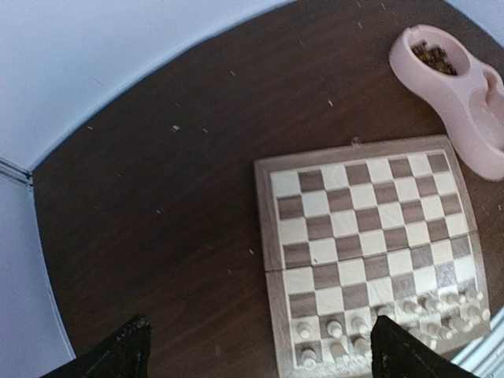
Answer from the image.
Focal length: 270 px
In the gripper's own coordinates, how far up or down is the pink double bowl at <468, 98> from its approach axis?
up: 10.1 cm
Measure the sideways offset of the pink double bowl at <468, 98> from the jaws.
right: 31.4 cm
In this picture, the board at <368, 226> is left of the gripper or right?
right
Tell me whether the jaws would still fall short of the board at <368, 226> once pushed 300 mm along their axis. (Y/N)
N
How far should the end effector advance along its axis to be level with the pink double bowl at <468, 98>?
27.2 cm
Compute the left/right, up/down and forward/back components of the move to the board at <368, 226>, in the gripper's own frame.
right: 12.8 cm, down: 6.8 cm and forward: 19.5 cm
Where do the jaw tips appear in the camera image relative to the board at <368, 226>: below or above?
below
